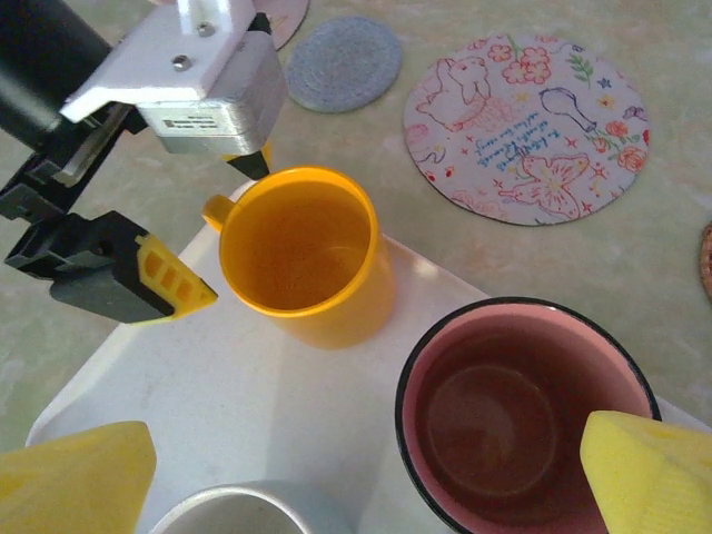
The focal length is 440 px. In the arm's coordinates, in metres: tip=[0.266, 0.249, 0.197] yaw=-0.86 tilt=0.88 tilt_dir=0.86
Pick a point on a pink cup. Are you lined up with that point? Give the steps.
Pink cup: pixel (503, 383)
Going straight down, the gripper lands at: (399, 448)
Error right in the image: about 0.052 m
Error up in the image: about 0.037 m
Image right, in the arm's axes = (cos(yaw), sin(yaw)) = (cos(-0.86), sin(-0.86)) = (0.652, -0.758)
Image up, in the arm's axes = (-sin(yaw), cos(yaw)) = (0.758, 0.652)
Move = error right * image right + error up * image up = 0.052 * (0.652, -0.758) + 0.037 * (0.758, 0.652) = (0.062, -0.015) m
Goal = tip + move = (0.266, 0.249) + (0.062, -0.015) = (0.328, 0.234) m
Distance to move = sqrt(0.062^2 + (-0.015)^2) = 0.064 m
Lined up (within 0.02 m)? 0.064 >= 0.02, so no
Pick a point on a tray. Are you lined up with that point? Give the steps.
Tray: pixel (240, 403)
Going straight down, the gripper lands at: (399, 448)
Error right in the image: about -0.115 m
Error up in the image: about 0.033 m
Image right, in the arm's axes = (cos(yaw), sin(yaw)) = (cos(-0.86), sin(-0.86)) = (0.652, -0.758)
Image up, in the arm's axes = (-sin(yaw), cos(yaw)) = (0.758, 0.652)
Move = error right * image right + error up * image up = -0.115 * (0.652, -0.758) + 0.033 * (0.758, 0.652) = (-0.050, 0.109) m
Goal = tip + move = (0.266, 0.249) + (-0.050, 0.109) = (0.216, 0.358) m
Distance to move = sqrt((-0.050)^2 + 0.109^2) = 0.120 m
Lined up (within 0.02 m)? 0.120 >= 0.02, so no
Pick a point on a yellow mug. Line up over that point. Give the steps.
Yellow mug: pixel (305, 260)
Going straight down, the gripper lands at: (399, 448)
Error right in the image: about -0.071 m
Error up in the image: about 0.127 m
Image right, in the arm's axes = (cos(yaw), sin(yaw)) = (cos(-0.86), sin(-0.86)) = (0.652, -0.758)
Image up, in the arm's axes = (-sin(yaw), cos(yaw)) = (0.758, 0.652)
Move = error right * image right + error up * image up = -0.071 * (0.652, -0.758) + 0.127 * (0.758, 0.652) = (0.050, 0.137) m
Goal = tip + move = (0.266, 0.249) + (0.050, 0.137) = (0.316, 0.386) m
Distance to move = sqrt(0.050^2 + 0.137^2) = 0.146 m
Lined up to begin with (within 0.02 m)? 0.146 >= 0.02, so no
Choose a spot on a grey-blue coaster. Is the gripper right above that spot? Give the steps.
Grey-blue coaster: pixel (345, 66)
Going straight down, the gripper lands at: (399, 448)
Error right in the image: about -0.041 m
Error up in the image: about 0.314 m
Image right, in the arm's axes = (cos(yaw), sin(yaw)) = (cos(-0.86), sin(-0.86)) = (0.652, -0.758)
Image up, in the arm's axes = (-sin(yaw), cos(yaw)) = (0.758, 0.652)
Move = error right * image right + error up * image up = -0.041 * (0.652, -0.758) + 0.314 * (0.758, 0.652) = (0.211, 0.236) m
Goal = tip + move = (0.266, 0.249) + (0.211, 0.236) = (0.477, 0.485) m
Distance to move = sqrt(0.211^2 + 0.236^2) = 0.317 m
Lined up (within 0.02 m)? 0.317 >= 0.02, so no
